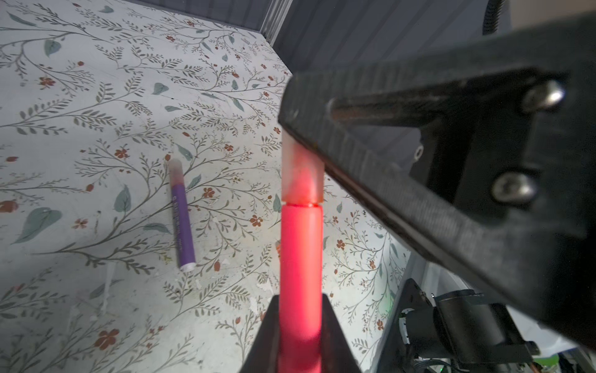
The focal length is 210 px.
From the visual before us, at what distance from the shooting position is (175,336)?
198 millimetres

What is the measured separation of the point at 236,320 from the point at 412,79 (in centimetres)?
26.1

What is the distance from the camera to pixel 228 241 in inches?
10.61

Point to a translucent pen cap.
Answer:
[301, 174]

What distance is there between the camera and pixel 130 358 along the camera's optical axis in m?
0.18

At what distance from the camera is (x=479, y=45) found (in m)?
0.05

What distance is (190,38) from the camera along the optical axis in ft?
1.42

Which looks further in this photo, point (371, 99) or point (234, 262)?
point (234, 262)

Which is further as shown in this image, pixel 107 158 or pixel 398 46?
pixel 398 46

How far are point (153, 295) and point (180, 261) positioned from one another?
0.114ft

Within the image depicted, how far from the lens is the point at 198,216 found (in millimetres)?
265

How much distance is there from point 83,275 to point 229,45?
503 mm

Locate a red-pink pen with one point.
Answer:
(301, 257)

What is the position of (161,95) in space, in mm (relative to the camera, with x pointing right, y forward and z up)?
(-212, 323, 131)

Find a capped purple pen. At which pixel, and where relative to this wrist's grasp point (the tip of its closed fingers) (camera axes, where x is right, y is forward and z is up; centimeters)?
[182,219], offset (-13.2, 14.7, 1.6)

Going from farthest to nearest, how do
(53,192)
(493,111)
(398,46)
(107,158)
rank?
(398,46), (107,158), (53,192), (493,111)

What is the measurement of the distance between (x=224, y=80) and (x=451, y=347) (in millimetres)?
561

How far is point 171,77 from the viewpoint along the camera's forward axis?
353 mm

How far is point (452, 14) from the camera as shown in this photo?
42.8 centimetres

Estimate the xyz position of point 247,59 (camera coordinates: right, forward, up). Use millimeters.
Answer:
(-125, 515, 291)
